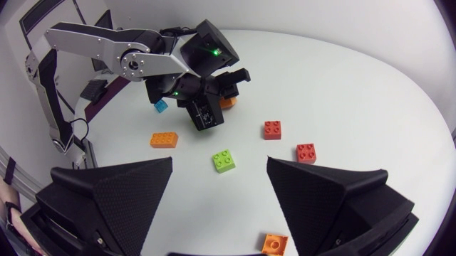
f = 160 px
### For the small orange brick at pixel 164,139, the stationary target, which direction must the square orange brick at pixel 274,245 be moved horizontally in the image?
Left

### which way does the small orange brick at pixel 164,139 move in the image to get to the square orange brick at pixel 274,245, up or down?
Down

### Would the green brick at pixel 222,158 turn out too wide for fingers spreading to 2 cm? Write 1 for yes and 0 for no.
1

